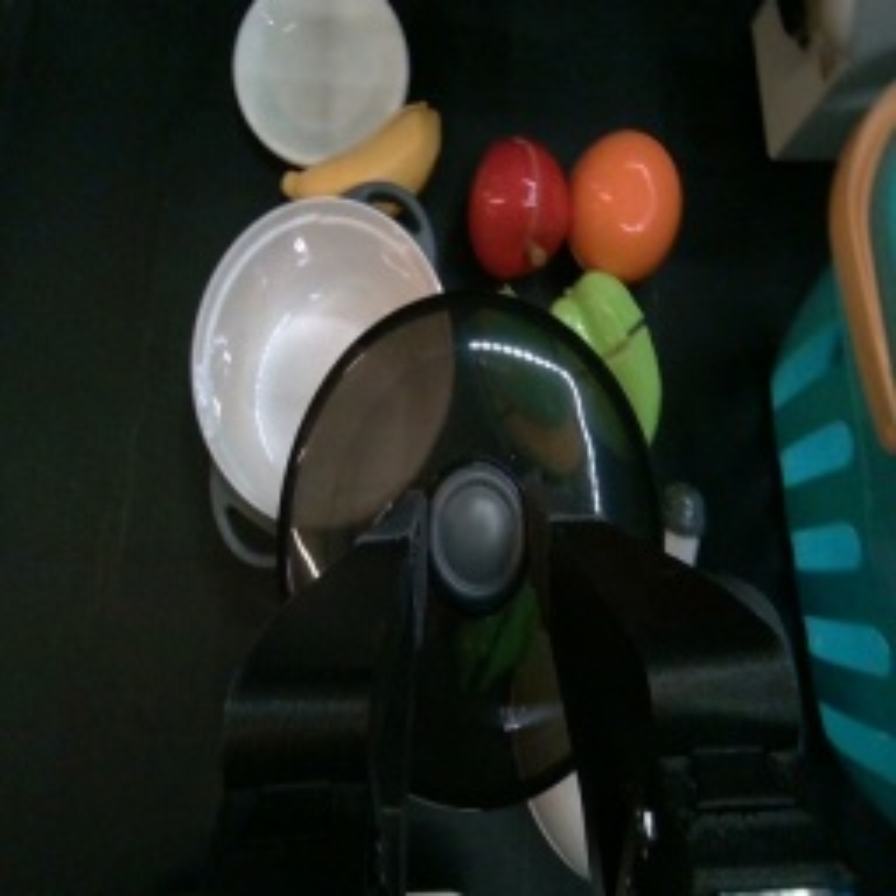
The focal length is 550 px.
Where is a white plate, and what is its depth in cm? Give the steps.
Pixel: (313, 78)
Endpoints: (236, 82), (404, 82)
Apparent size = 404 - 236 = 168 px
Physical size: about 9.3 cm
Depth = focal length * physical size / apparent size = 550 * 9.3 / 168 = 30.4 cm
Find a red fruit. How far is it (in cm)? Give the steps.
Pixel: (519, 211)
Endpoints: (470, 208), (568, 208)
Apparent size = 568 - 470 = 98 px
Physical size: about 4.8 cm
Depth = focal length * physical size / apparent size = 550 * 4.8 / 98 = 26.9 cm
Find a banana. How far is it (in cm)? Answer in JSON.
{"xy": [407, 148], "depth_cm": 28.8}
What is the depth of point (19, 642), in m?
0.26
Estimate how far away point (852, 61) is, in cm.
24.3
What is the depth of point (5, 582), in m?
0.26
